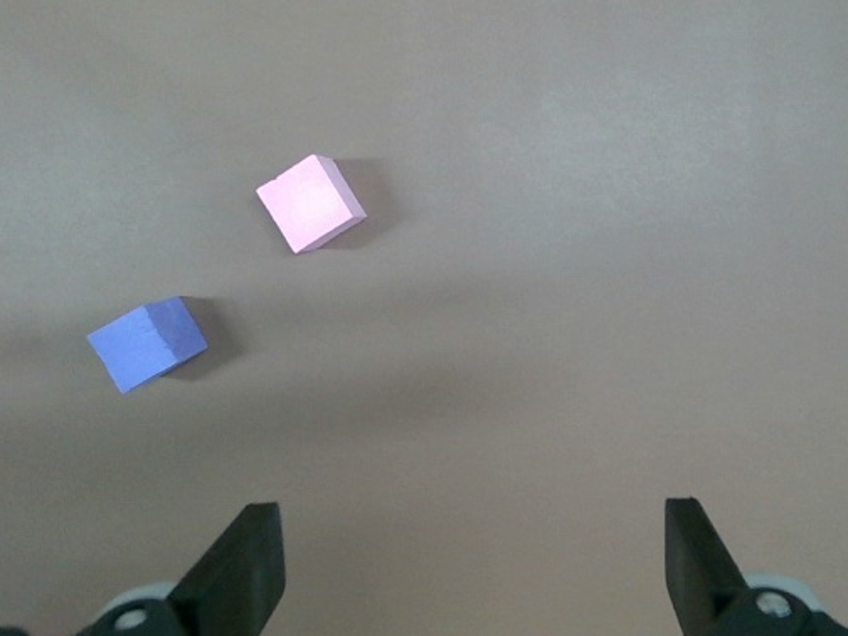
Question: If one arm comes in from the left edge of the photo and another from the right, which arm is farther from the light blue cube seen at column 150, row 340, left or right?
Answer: right

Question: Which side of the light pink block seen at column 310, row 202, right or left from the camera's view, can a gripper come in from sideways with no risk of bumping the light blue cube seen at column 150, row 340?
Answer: right

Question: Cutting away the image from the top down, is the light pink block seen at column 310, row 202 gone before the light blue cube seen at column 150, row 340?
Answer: yes

